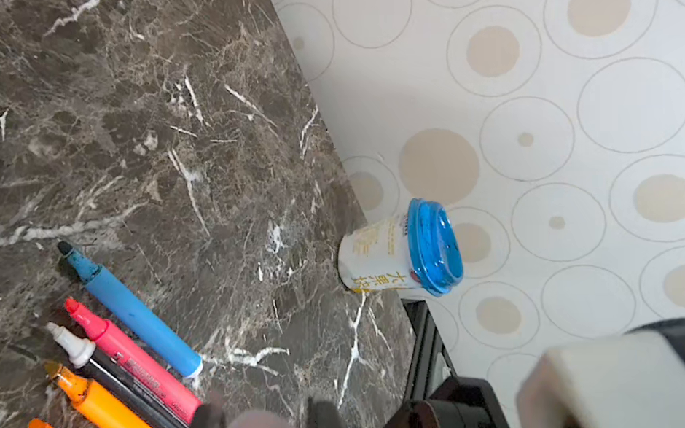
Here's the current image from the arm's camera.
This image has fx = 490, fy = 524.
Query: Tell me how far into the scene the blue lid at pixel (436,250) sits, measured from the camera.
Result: 51.2 cm
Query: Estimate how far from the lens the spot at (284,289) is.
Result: 45.6 cm
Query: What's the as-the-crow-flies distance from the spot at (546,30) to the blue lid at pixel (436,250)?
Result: 28.3 cm
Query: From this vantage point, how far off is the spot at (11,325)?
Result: 22.9 cm
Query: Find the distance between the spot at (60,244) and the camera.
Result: 25.3 cm
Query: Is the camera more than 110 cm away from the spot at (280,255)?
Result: No
